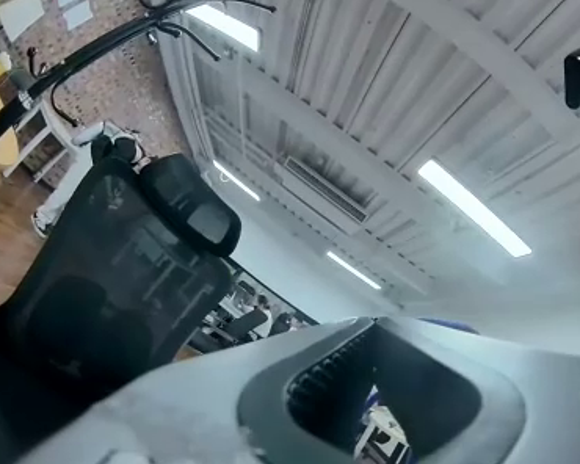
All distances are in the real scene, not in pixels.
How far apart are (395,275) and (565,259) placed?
254.1cm

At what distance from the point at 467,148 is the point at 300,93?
1.904 metres

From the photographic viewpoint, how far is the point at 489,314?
2.326 metres

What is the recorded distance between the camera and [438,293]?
3403mm

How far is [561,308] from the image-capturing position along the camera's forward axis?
1.412 meters

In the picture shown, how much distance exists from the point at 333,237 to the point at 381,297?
1.559 meters

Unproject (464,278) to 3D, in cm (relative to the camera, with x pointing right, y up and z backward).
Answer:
(254.1, -80.0, -291.7)

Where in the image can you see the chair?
[113,276]

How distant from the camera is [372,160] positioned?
2388 millimetres

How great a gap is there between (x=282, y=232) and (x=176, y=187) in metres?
4.068

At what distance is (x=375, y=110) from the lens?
1948 millimetres

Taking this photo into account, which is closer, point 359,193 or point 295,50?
point 295,50

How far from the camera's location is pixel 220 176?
474.4 centimetres

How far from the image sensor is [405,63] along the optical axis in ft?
4.565

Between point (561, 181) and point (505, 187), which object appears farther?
point (505, 187)

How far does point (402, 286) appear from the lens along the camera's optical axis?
13.104 feet

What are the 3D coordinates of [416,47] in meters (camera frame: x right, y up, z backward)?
(0.840, 1.357, -1.236)
